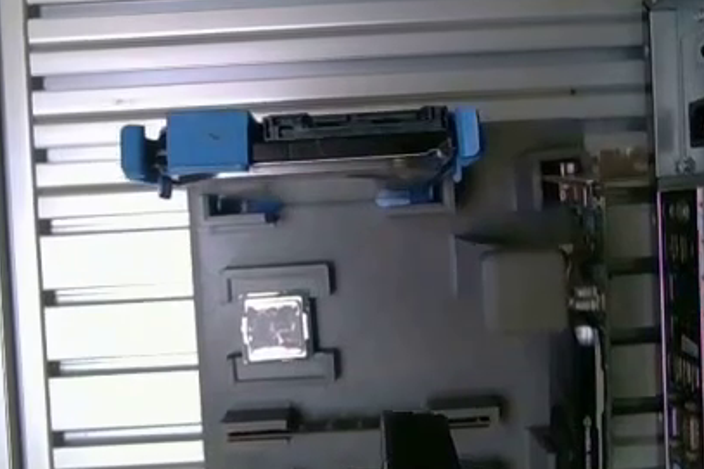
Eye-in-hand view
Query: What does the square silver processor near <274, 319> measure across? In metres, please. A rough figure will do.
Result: 0.04 m
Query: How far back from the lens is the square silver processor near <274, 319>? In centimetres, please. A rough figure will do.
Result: 36 cm
